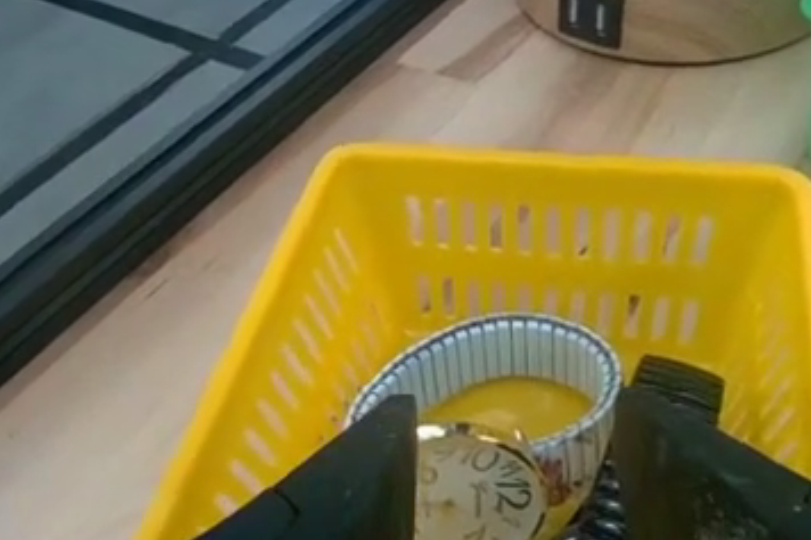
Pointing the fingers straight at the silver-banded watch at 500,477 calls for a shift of 1 mm to the left and 31 mm down.
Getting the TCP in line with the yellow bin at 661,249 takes 39 mm to the right and 5 mm up.
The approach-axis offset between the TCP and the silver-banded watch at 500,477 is 32 mm.
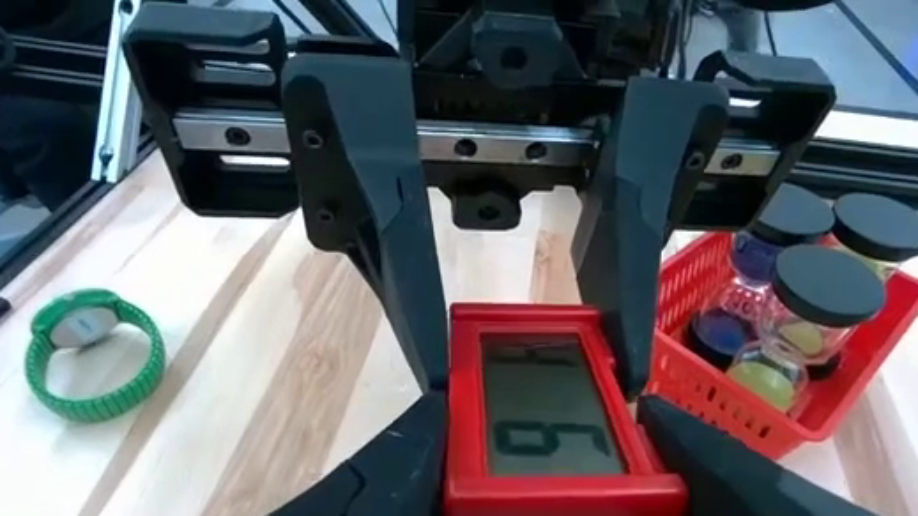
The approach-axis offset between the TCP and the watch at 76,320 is 188 mm.
